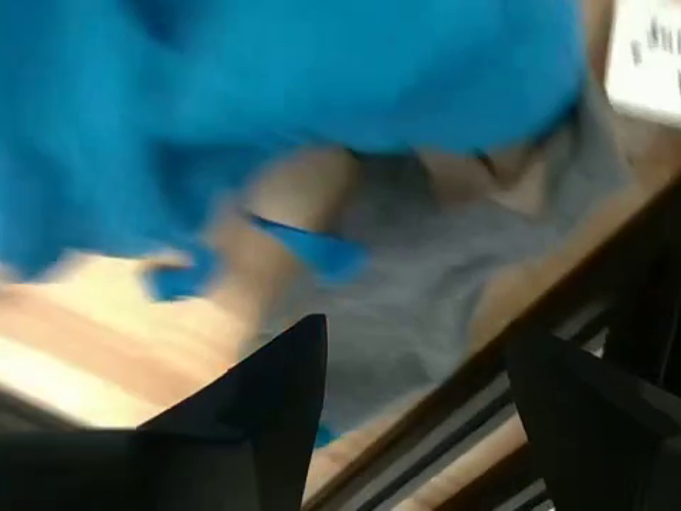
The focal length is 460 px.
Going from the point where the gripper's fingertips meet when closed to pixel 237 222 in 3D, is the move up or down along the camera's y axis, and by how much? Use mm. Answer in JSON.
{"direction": "up", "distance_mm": 30}

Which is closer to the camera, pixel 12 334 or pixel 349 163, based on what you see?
pixel 349 163

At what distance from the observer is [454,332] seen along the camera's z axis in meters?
0.16

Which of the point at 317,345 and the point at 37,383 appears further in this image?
the point at 37,383

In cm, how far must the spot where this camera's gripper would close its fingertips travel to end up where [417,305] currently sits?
5.1

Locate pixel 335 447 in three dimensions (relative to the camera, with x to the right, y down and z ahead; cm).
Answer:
(-0.2, 8.6, 20.6)

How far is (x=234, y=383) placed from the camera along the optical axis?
0.07 metres

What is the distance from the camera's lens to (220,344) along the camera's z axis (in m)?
0.18

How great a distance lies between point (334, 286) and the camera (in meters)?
0.16

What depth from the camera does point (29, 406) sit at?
8.22 inches

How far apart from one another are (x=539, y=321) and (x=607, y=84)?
77 mm

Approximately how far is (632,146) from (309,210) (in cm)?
10.0

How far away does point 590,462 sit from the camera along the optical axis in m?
0.07

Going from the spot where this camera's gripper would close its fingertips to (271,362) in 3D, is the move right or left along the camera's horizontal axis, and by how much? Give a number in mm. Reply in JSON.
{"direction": "left", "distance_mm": 31}

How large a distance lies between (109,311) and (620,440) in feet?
0.56

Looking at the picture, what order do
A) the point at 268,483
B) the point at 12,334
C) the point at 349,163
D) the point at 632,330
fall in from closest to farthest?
1. the point at 268,483
2. the point at 632,330
3. the point at 349,163
4. the point at 12,334

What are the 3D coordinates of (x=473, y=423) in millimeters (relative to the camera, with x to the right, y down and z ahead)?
(49, 62, 166)

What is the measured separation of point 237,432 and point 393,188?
0.326 feet

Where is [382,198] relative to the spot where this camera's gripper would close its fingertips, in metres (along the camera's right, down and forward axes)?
(-0.006, -0.037, 0.036)

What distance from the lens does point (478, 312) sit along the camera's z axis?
0.16 meters

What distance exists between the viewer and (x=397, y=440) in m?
0.18

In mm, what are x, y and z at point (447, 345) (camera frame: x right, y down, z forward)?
(39, 33, 166)

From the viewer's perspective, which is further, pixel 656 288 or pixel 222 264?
pixel 222 264

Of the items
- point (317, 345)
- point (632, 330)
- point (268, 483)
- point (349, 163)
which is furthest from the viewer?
point (349, 163)

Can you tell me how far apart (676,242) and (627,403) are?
0.08 m

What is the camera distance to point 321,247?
153 millimetres

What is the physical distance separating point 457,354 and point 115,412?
149mm
